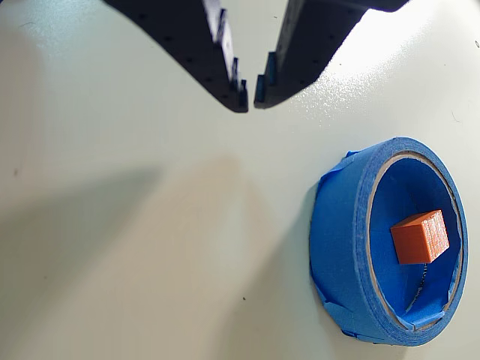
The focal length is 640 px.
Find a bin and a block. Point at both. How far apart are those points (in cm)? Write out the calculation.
Bin: at (341, 226), depth ≈ 16.1 cm
Block: at (420, 237), depth ≈ 17.9 cm
Difference in the image plane ≈ 2.5 cm
Depth difference = 17.9 − 16.1 = 1.8 cm
Straight-line distance = √(difference in the image plane² + depth difference²) = √(2.5² + 1.8²) = 3.1 cm
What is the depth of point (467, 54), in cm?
22.3
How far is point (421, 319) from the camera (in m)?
0.183
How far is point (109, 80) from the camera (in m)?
0.135
